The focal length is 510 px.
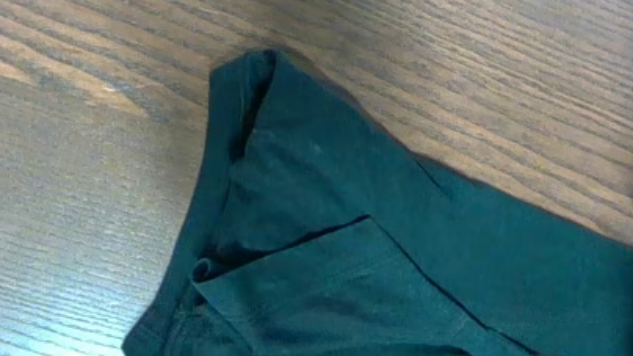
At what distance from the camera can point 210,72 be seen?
28.3cm

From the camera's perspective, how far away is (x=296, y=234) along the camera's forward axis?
0.285 metres

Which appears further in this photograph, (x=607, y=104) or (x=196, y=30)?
(x=607, y=104)

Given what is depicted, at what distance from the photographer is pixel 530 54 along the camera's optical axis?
1.106 ft

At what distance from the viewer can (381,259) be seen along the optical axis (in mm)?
296

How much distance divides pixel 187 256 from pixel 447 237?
0.152 meters

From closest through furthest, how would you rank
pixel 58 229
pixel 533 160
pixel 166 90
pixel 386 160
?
pixel 58 229
pixel 166 90
pixel 386 160
pixel 533 160

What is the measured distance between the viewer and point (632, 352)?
13.12 inches

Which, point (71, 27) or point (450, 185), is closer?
point (71, 27)

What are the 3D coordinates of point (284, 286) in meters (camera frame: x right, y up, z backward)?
(-0.018, -0.060, -0.280)

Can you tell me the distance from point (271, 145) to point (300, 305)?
3.57 inches

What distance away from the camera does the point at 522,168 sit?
1.073 ft

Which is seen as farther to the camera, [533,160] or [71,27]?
[533,160]

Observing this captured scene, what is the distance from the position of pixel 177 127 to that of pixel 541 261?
23.3cm

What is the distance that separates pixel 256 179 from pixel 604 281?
23.1cm

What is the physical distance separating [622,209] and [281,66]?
23.9cm

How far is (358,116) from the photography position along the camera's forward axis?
0.300 metres

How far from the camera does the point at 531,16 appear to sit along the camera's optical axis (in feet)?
1.117

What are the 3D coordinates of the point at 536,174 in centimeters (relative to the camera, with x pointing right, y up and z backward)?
(13.7, 0.2, -32.9)

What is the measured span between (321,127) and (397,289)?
10.3 cm

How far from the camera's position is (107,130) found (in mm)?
265

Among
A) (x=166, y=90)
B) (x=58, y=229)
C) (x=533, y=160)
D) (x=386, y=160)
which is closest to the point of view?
(x=58, y=229)

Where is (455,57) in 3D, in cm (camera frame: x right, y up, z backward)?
(8.4, 7.4, -32.3)
